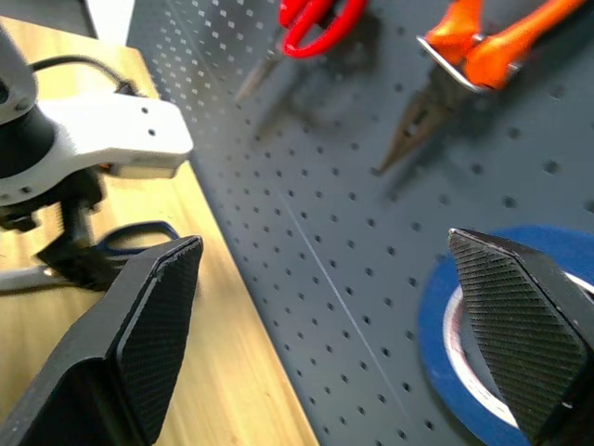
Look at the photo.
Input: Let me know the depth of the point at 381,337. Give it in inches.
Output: around 9.8 in
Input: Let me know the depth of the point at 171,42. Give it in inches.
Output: around 19.2 in
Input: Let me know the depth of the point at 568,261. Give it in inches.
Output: around 6.2 in
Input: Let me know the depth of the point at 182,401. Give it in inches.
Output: around 10.4 in
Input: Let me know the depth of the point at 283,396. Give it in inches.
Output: around 12.1 in
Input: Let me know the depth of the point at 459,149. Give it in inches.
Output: around 7.8 in
